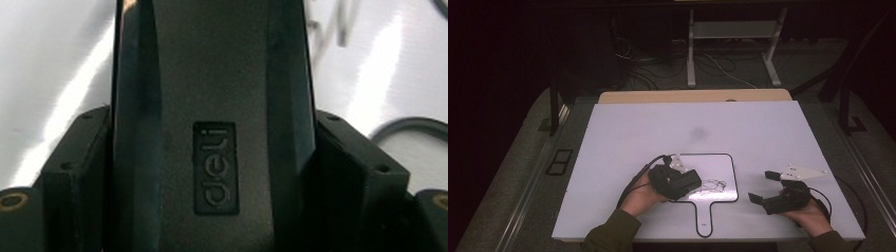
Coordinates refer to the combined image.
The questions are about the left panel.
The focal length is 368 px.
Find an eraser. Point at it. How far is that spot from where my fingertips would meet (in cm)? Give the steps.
Where the fingertips would meet: pixel (205, 136), depth ≈ 11.4 cm
Eraser: pixel (208, 137), depth ≈ 7.8 cm
Ahead = object depth - fingertip depth = 7.8 - 11.4 = -3.6 cm
Right of the fingertips ≈ -0.2 cm
Down from the fingertips ≈ -0.2 cm
Straight-line distance = √(ahead² + right² + down²) = √((-3.6)² + (-0.2)² + (-0.2)²) = 3.6 cm
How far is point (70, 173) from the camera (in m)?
0.065
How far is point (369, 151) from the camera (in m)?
0.071
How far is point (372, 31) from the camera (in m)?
0.126
